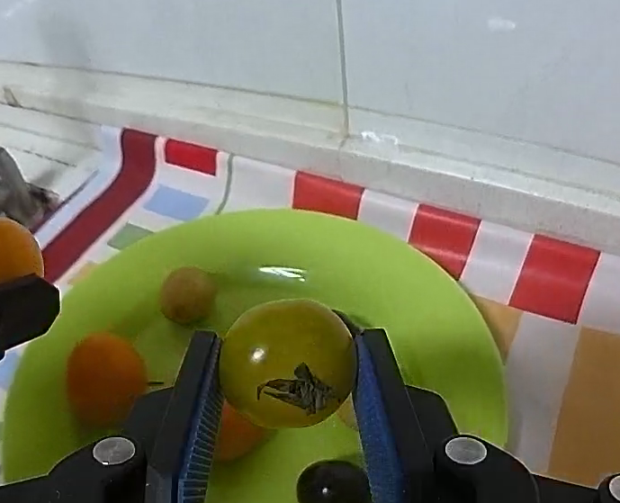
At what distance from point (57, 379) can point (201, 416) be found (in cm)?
17.9

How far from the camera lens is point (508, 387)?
0.236 meters

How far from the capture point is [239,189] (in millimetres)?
335

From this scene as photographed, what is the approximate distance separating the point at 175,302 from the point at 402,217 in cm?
12.7

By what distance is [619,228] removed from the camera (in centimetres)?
25.0

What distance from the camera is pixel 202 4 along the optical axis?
0.288 metres

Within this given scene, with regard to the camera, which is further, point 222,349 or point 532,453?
point 532,453

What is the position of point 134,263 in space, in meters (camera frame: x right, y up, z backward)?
(-0.093, -0.007, -0.284)

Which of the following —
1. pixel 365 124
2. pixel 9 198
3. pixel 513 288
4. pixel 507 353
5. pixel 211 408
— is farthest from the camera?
pixel 9 198

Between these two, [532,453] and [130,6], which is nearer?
[532,453]

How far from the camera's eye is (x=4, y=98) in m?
0.423

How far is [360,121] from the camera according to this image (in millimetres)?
299

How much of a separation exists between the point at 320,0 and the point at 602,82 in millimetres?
143

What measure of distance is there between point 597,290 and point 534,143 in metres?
0.082

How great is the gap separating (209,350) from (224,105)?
25.0 cm

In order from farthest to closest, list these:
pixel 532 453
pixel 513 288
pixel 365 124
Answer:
pixel 365 124 > pixel 513 288 > pixel 532 453

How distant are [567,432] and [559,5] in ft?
0.605

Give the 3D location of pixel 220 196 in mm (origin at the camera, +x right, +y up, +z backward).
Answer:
(-55, 34, -340)

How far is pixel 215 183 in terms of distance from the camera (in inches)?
13.44

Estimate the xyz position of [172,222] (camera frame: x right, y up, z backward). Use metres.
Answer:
(-0.085, 0.017, -0.335)

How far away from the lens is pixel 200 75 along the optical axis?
327 mm

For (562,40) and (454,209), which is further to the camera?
(454,209)

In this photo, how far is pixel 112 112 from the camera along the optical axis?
0.365m
